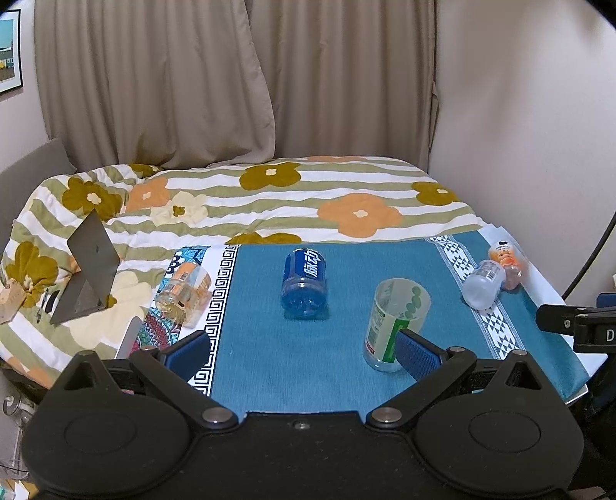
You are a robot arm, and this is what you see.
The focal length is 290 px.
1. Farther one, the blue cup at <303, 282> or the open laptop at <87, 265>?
the open laptop
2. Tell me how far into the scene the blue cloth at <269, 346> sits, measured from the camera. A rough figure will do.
37 centimeters
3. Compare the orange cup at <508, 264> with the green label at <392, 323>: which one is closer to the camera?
the green label
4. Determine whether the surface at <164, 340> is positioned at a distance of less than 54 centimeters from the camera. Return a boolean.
true
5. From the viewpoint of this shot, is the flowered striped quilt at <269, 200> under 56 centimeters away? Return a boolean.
false
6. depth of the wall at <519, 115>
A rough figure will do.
71 centimeters
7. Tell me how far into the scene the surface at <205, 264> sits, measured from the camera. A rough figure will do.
50 centimeters
